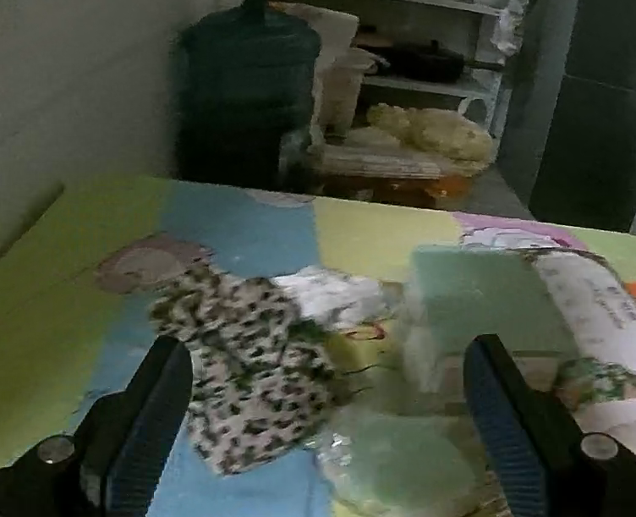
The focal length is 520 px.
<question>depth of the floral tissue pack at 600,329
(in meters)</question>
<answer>0.245 meters from the camera.</answer>
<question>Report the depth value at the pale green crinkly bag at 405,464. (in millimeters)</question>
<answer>I'd say 208 millimeters.</answer>
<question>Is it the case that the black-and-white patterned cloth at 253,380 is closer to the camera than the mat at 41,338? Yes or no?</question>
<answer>Yes.</answer>
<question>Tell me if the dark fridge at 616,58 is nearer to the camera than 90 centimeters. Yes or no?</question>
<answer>No.</answer>
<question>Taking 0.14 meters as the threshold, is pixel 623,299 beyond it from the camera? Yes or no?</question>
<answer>Yes.</answer>
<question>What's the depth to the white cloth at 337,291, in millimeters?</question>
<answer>I'd estimate 264 millimeters.</answer>
